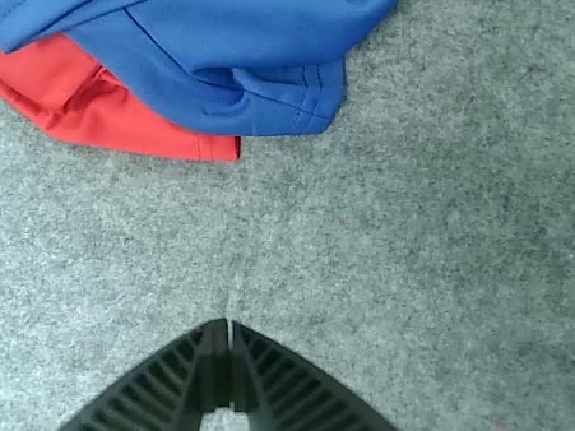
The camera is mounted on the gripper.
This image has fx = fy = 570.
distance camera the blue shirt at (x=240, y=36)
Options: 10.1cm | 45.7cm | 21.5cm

21.5cm

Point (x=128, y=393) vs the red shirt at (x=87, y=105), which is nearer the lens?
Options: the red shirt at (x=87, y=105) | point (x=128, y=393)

point (x=128, y=393)

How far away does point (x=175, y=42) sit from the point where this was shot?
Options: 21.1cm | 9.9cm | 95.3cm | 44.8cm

21.1cm

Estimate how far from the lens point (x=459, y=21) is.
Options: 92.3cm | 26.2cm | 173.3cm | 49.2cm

26.2cm

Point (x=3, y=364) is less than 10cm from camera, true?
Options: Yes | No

No

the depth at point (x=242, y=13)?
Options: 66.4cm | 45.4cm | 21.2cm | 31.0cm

21.2cm

